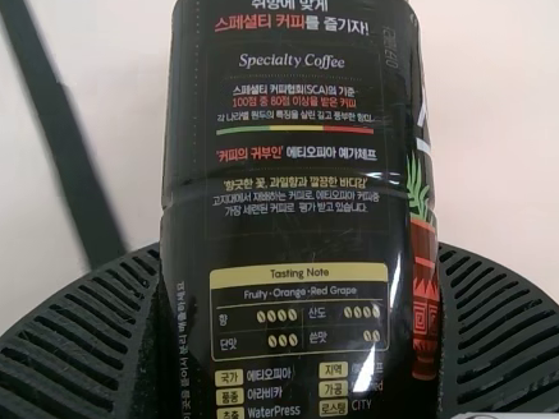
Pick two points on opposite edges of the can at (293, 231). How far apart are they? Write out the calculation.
Real span: about 5.3 cm
Opposite edges: (161, 231), (435, 231)
Apparent span = 435 - 161 = 274 px
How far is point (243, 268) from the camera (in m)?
0.087
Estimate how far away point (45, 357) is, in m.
0.082
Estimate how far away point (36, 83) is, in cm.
26.3
